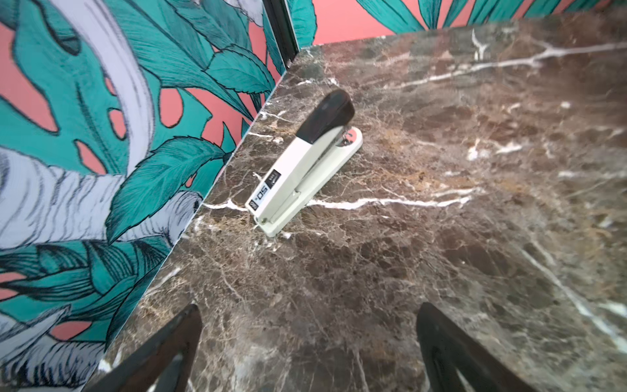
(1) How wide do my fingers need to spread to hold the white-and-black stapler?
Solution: The true width of the white-and-black stapler is 0.054 m.
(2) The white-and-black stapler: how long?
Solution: Tip to tip, the white-and-black stapler measures about 0.139 m.
